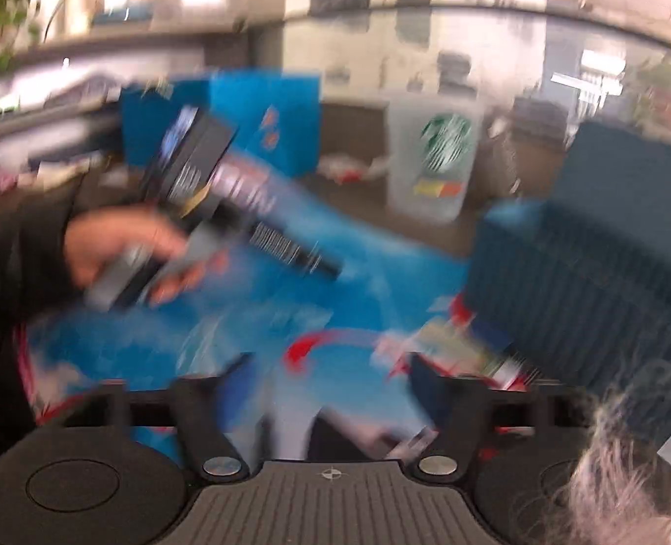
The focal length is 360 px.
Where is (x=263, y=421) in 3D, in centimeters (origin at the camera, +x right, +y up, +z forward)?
(-4.4, -9.1, 20.9)

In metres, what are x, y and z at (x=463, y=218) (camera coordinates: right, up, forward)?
(0.192, 0.080, 0.523)

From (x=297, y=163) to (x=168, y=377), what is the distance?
508mm

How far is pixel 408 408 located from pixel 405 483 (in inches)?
7.12

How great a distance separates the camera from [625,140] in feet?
0.818

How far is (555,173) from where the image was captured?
1.601 ft

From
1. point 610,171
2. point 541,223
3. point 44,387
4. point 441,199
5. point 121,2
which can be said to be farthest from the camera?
point 121,2

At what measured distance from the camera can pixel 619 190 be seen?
0.253 m

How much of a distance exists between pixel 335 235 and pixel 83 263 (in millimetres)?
283

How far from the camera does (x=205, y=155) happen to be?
0.247 meters

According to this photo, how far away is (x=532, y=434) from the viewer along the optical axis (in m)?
0.063

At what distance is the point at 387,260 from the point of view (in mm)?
393

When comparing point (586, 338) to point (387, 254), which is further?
point (387, 254)

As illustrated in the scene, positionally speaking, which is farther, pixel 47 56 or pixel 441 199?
pixel 47 56

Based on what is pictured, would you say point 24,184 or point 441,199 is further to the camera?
point 24,184

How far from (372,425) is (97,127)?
114.9 cm

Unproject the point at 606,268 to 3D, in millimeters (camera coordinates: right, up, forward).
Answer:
(247, 4, 267)

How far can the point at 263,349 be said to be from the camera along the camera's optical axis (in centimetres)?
26.5

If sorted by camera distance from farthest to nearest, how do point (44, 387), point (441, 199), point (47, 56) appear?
point (47, 56) → point (441, 199) → point (44, 387)

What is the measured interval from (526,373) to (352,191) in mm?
438

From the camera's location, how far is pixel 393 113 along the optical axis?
45.3cm

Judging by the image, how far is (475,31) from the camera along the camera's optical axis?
492mm

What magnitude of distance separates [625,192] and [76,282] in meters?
0.492
